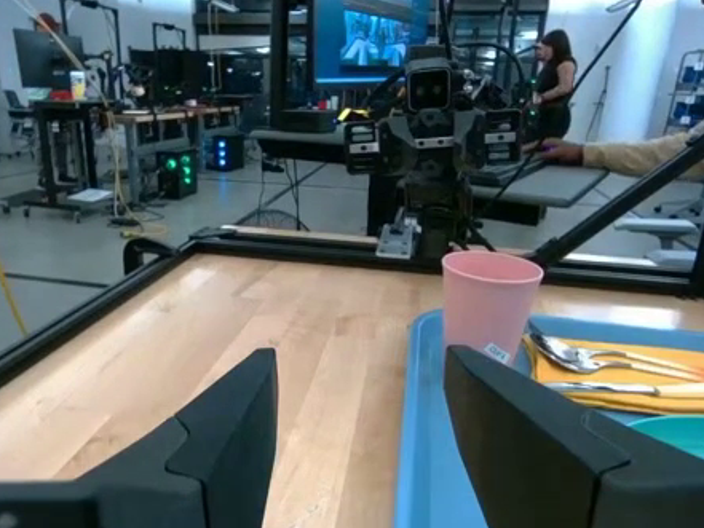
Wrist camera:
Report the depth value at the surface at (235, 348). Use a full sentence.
The distance from the camera to the surface at (235, 348) comes out to 0.513 meters.
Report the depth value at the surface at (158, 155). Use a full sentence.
The distance from the camera to the surface at (158, 155) comes out to 4.952 meters.
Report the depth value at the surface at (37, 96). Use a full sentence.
The distance from the camera to the surface at (37, 96) comes out to 3.896 meters.
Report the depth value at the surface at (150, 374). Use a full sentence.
The distance from the camera to the surface at (150, 374) comes out to 0.455 meters.
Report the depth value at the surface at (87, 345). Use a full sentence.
The distance from the camera to the surface at (87, 345) comes out to 0.494 meters.
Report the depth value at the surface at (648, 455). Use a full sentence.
The distance from the camera to the surface at (648, 455) comes out to 0.064 meters.
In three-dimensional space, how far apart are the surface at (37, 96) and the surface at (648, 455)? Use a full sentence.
From the surface at (37, 96) to the surface at (648, 455) it is 4.784 meters.
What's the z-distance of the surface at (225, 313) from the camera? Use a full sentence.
The distance from the camera to the surface at (225, 313) is 0.591 meters.
